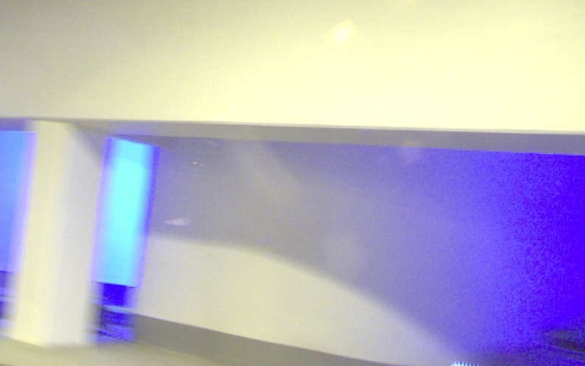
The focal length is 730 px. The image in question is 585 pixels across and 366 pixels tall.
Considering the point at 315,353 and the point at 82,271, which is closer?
the point at 315,353

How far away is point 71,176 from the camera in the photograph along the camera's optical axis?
8318mm

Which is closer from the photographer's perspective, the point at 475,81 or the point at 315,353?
the point at 475,81

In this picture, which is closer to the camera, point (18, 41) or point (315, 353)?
point (315, 353)

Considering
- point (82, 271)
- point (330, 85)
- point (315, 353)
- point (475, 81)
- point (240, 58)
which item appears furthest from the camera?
point (82, 271)

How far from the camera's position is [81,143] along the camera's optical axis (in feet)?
27.6

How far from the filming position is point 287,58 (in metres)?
6.23

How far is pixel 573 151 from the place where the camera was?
504cm

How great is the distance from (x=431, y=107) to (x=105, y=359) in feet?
15.5

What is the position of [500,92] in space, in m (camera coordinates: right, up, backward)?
(1.41, 0.60, -4.90)

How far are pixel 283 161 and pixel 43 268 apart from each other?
2.71m

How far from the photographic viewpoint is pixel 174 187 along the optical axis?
367 inches

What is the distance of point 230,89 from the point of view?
666cm

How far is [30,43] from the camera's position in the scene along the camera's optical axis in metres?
8.72

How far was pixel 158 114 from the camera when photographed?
7199 mm

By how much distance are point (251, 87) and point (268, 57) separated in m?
0.28

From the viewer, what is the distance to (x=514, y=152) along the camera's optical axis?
5.43m

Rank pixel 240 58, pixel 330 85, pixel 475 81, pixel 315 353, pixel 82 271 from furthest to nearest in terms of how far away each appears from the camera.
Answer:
pixel 82 271
pixel 315 353
pixel 240 58
pixel 330 85
pixel 475 81

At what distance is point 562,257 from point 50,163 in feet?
18.7

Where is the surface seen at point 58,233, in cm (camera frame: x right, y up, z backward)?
(-238, -53, -822)

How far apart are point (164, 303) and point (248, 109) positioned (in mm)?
3597

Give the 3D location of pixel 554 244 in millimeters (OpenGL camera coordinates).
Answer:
(3036, -659, -8148)

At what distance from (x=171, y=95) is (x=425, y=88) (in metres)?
2.71
